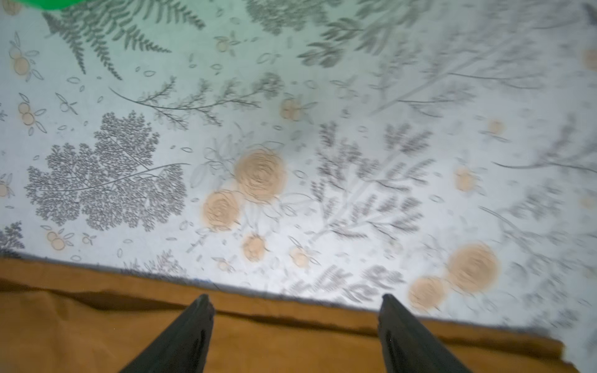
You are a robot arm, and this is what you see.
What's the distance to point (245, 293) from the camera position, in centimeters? Point (245, 293) sits about 17.5 centimeters away.
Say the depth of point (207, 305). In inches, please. Close to 3.5 inches.
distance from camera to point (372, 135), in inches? Roughly 6.2 inches from the viewpoint.
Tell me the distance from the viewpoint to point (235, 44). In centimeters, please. It's roughly 15.5 centimeters from the lens.
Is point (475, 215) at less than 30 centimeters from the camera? Yes.
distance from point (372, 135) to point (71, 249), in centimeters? About 26.2 centimeters, straight-line.
